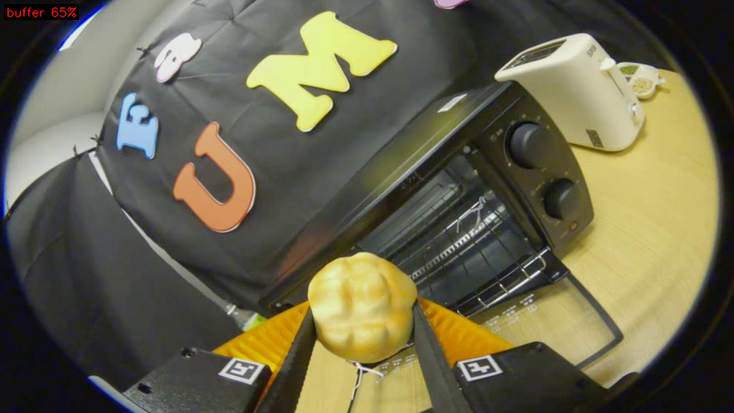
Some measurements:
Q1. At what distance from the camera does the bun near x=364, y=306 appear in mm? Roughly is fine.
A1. 117 mm.

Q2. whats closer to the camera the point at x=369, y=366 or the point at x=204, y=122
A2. The point at x=369, y=366.

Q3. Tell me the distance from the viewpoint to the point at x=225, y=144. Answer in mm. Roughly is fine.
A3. 620 mm.

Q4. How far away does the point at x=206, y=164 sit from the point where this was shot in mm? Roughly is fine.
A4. 639 mm.

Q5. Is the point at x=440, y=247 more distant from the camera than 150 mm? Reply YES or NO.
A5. YES.

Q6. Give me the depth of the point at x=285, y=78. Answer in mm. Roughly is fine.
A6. 564 mm.

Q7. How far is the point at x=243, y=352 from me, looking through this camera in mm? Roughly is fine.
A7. 72 mm.

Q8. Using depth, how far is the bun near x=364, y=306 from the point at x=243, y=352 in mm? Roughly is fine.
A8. 66 mm.

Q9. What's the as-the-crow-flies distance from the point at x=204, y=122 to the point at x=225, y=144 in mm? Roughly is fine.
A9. 141 mm.

